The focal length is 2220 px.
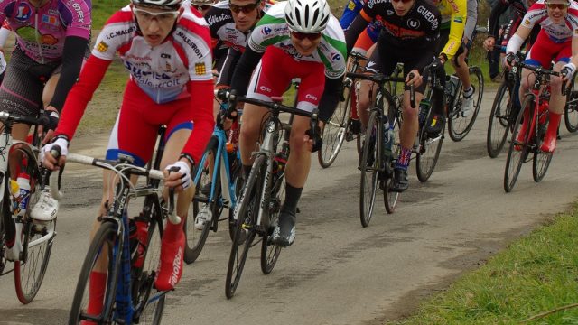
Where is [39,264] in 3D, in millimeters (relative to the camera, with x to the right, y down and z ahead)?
(-1684, 691, 15000)

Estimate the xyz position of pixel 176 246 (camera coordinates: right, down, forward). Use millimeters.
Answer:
(-614, 457, 12156)

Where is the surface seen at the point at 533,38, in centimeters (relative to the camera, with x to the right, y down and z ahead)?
(294, -149, 2675)

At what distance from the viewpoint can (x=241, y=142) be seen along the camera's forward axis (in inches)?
638

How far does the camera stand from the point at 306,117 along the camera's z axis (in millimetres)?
15687

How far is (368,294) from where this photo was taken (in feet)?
49.1

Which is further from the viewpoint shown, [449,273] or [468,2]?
[468,2]

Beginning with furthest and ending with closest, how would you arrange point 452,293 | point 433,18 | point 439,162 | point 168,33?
point 439,162 → point 433,18 → point 452,293 → point 168,33

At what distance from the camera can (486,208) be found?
2064 cm

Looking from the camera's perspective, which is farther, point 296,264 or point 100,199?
point 100,199

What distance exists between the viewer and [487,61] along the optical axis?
147ft

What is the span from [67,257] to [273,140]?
229 cm

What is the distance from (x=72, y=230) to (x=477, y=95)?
11.7 meters

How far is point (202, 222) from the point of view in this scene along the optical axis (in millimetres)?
16312

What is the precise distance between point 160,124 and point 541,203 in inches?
342

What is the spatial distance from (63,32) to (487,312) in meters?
4.41

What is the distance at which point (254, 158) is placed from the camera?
15719mm

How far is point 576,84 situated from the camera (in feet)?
127

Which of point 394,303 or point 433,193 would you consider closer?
point 394,303

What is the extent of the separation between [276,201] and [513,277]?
75.7 inches

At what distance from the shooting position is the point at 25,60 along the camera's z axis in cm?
1625

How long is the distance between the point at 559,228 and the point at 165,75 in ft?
19.7

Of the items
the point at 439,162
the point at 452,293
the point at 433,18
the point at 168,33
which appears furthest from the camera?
the point at 439,162
